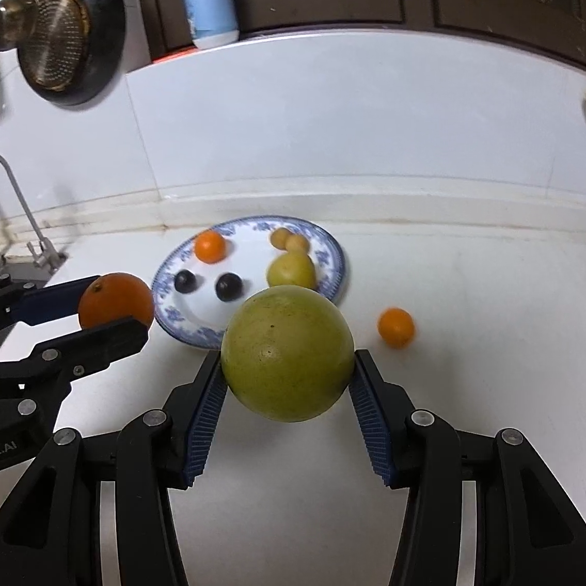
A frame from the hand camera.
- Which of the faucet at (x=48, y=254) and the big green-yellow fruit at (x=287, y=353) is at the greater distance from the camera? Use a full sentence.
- From the camera's viewpoint, the farther of the faucet at (x=48, y=254) and the big green-yellow fruit at (x=287, y=353) is the faucet.
